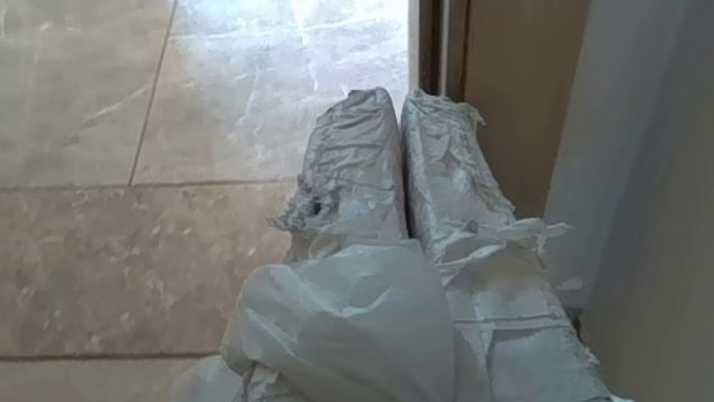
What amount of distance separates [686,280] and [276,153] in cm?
63.0

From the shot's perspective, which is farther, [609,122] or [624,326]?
[624,326]

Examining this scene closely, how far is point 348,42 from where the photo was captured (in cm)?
116.6

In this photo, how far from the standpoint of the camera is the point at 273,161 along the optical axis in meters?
1.02

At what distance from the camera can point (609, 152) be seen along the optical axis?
0.58 m

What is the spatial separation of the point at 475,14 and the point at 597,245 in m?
0.30

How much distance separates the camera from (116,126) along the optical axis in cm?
107.3

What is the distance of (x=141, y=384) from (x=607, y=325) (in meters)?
0.49

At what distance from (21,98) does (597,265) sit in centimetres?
87.9

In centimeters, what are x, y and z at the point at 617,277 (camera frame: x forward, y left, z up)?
(64.1, -22.0, -6.4)

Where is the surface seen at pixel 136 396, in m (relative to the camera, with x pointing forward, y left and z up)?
(0.820, 0.243, -0.214)

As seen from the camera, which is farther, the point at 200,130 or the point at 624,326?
the point at 200,130

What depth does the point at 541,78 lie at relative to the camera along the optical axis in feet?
1.65

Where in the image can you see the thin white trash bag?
(354, 341)

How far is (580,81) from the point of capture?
20.54 inches

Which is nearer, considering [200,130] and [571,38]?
[571,38]

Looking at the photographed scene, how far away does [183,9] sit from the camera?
1237 millimetres

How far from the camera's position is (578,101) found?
1.765 ft
